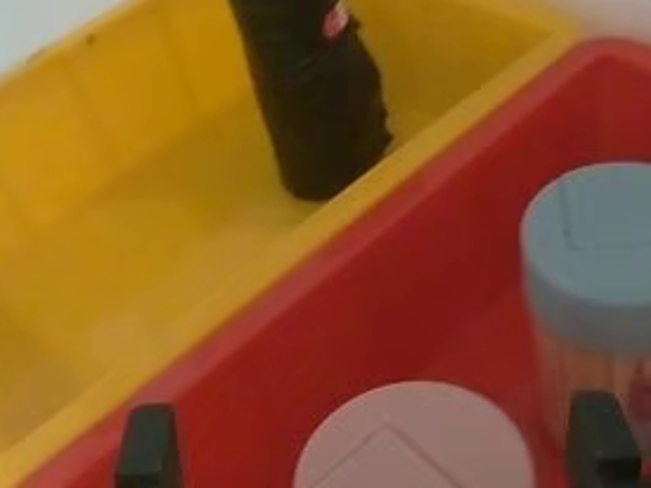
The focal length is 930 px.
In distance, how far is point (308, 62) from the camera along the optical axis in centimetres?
33.2

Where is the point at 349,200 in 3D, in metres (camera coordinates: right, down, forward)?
(0.007, -0.014, 0.287)

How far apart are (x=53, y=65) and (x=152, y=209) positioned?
7.4cm

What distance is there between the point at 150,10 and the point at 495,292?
194 millimetres

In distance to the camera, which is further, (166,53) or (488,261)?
(166,53)

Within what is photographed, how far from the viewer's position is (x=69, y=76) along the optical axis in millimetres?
389

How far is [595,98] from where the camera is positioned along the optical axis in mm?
317

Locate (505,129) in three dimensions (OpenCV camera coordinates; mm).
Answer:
(58, -37, 301)

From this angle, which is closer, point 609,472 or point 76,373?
point 609,472

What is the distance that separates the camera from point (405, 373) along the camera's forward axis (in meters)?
0.313

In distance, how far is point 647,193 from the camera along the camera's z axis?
0.242m

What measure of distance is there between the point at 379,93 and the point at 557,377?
155 millimetres

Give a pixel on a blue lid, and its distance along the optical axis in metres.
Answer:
(623, 278), 0.225 metres

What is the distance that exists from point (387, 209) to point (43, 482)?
0.123m

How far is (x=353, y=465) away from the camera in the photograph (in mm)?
203

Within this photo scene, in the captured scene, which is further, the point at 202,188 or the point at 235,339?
the point at 202,188

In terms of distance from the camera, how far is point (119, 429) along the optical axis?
240 mm

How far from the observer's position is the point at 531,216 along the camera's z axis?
0.808ft
